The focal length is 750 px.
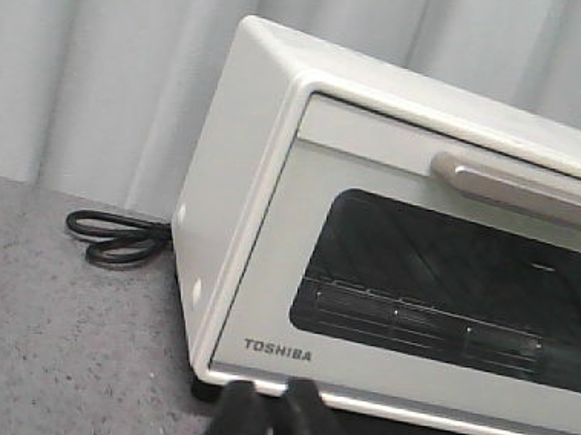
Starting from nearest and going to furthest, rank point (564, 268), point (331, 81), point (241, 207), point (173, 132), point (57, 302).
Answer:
point (331, 81) → point (241, 207) → point (564, 268) → point (57, 302) → point (173, 132)

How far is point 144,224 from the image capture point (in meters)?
0.615

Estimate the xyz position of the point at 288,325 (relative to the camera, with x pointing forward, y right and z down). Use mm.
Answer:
(418, -1, 60)

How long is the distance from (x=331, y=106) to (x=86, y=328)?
21.8cm

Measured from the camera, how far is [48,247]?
55.1 centimetres

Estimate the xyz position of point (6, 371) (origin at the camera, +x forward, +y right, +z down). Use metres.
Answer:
(0.404, -0.152, 0.083)

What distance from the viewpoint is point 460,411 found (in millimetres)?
458

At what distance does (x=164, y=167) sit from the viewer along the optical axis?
66.6 cm

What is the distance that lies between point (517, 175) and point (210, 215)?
0.181 metres

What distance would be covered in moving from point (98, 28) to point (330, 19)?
20.0 cm

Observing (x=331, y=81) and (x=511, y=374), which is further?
(x=511, y=374)

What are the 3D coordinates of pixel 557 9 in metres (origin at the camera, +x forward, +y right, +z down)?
(0.685, 0.238, -0.185)

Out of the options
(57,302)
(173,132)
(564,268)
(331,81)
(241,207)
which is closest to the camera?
(331,81)

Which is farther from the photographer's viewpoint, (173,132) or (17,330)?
(173,132)

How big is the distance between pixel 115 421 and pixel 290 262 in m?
0.125

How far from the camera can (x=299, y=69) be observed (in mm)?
376

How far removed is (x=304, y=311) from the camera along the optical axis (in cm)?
41.7

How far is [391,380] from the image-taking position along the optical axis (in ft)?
1.449

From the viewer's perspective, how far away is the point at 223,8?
0.628m

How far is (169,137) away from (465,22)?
0.290m

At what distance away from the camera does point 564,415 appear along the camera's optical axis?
47.8 centimetres

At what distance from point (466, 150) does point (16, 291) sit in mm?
292
